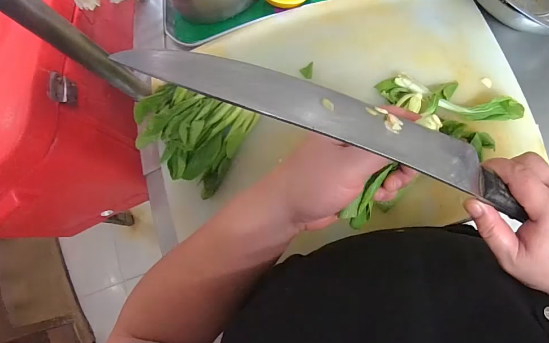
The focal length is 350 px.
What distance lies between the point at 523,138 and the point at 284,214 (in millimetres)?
329

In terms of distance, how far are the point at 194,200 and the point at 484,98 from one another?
38.5 cm

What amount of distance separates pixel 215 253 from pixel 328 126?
0.140 meters

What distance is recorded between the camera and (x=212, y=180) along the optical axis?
1.376 feet

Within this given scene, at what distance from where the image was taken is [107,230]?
1.360 meters

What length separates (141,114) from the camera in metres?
0.461

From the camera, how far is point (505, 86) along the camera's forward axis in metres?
0.375

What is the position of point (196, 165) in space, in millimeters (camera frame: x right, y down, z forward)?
(-94, -9, 412)

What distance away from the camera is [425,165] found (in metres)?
0.216

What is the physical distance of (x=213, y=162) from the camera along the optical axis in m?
0.411

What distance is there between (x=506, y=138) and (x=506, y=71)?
0.354ft

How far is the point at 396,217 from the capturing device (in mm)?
365

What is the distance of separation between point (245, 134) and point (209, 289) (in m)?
0.202

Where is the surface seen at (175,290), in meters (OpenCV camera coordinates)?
(-0.088, 0.094, 0.275)

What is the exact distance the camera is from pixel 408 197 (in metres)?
0.370

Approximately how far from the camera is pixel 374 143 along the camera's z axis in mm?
211

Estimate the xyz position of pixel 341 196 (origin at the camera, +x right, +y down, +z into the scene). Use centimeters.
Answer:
(4.7, 1.7, 24.1)
